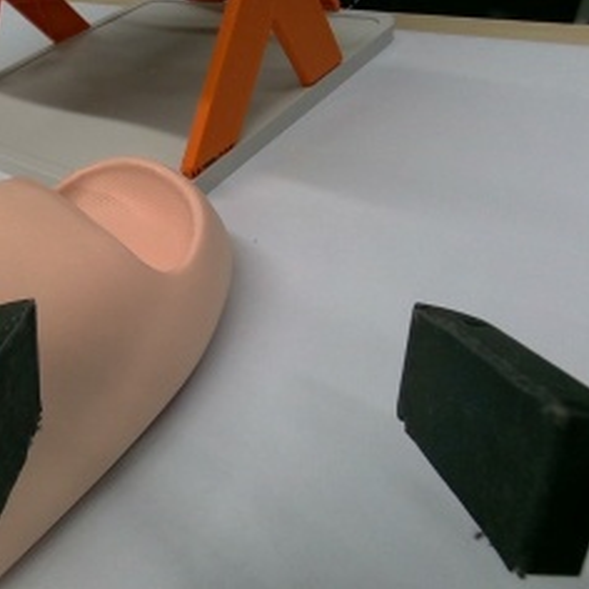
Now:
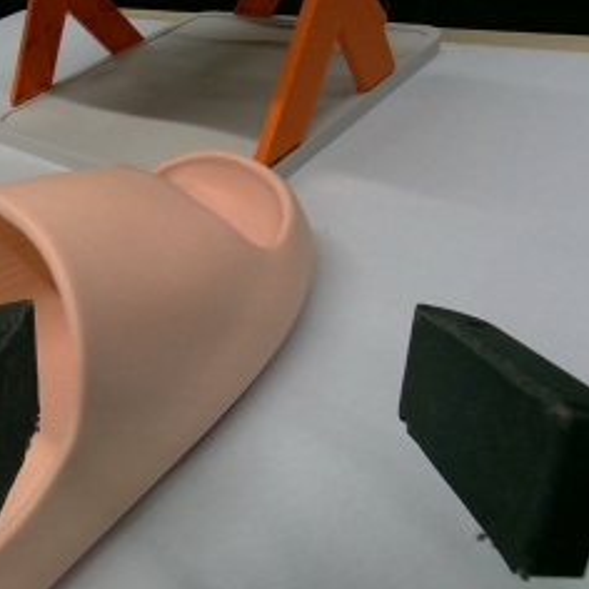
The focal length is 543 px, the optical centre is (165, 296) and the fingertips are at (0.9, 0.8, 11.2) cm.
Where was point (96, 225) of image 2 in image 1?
out of view
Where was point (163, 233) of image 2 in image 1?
[40, 263]
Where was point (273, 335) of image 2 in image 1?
[183, 362]
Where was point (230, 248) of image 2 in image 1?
[124, 274]
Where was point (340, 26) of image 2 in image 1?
[274, 16]
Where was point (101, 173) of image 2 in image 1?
out of view
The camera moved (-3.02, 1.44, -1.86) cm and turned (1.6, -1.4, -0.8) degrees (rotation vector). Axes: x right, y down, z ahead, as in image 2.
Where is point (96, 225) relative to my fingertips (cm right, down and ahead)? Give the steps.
Same point in image 1: out of view, so can't triangulate
Depth by eye ≈ 16.0 cm
Right of the camera = (x - centre x) · depth / focal length = (96 - 165) · 16.0 / 543 = -2.0 cm
Down from the camera = (y - centre y) · depth / focal length = (225 - 296) · 16.0 / 543 = -2.1 cm
Offset = (right, down, depth) - fingertips = (-2.0, -2.1, 16.0) - (0.9, 0.8, 11.2) = (-2.9, -2.9, 4.8) cm
Between the fingers? no
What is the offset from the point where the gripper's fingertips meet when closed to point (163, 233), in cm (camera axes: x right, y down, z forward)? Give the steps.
Same point in image 1: (40, 263)
Lens distortion: small
Corrected for the turn = (40, 263) rotated by (-1.6, 1.4, 0.8) degrees = (54, 277)
Parallax in x = 54 - 163 = -109 px
Pixels from centre = 54 - 165 = -111 px
Depth = (focal length · move right - pixels from centre · move ahead) / parallax = (543 · (-3.02) - (-111) · (-1.86)) / (-109) = (-1639.86 - 206.46) / (-109) = -1846.32 / (-109) = 16.9 cm
Right of the camera = (x - centre x) · depth / focal length = (163 - 165) · 16.9 / 543 = -0.1 cm
Down from the camera = (y - centre y) · depth / focal length = (233 - 296) · 16.9 / 543 = -2.0 cm
Offset = (right, down, depth) - fingertips = (-0.1, -2.0, 16.9) - (0.9, 0.8, 11.2) = (-1.0, -2.8, 5.7) cm
Between the fingers? no
